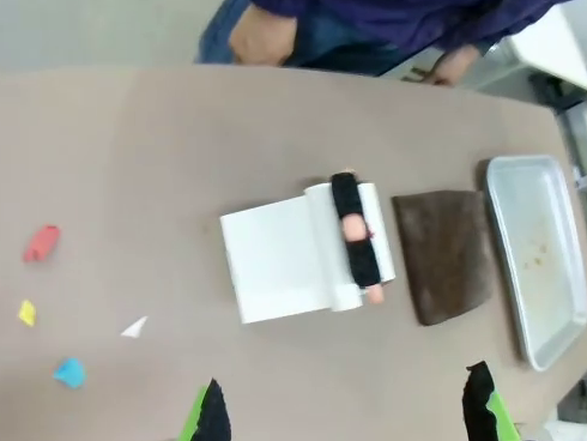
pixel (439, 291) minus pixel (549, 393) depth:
-13.0 cm
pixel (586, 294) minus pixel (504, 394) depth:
18.2 cm
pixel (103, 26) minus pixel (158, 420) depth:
82.6 cm
